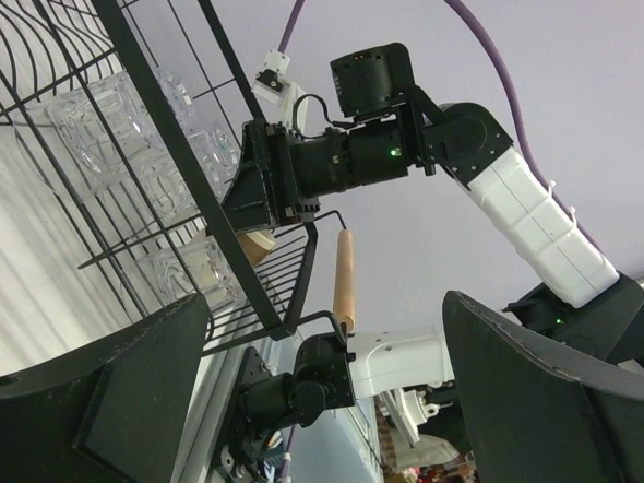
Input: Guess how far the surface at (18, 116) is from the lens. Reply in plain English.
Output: Somewhere near 356 mm.
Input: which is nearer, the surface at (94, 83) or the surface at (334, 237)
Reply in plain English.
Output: Closer: the surface at (94, 83)
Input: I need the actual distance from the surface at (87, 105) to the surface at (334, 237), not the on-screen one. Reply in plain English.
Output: That's roughly 504 mm.
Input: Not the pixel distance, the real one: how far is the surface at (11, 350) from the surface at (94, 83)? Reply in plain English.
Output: Roughly 197 mm.
